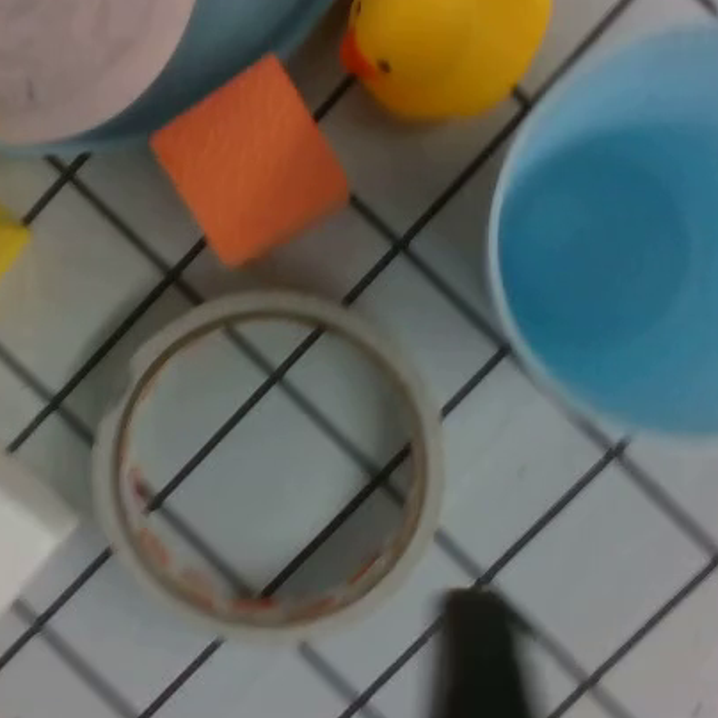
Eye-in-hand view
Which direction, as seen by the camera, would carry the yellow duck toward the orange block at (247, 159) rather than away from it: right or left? left
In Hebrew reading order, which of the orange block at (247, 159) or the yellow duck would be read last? the orange block
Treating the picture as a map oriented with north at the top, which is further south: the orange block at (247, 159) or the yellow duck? the orange block
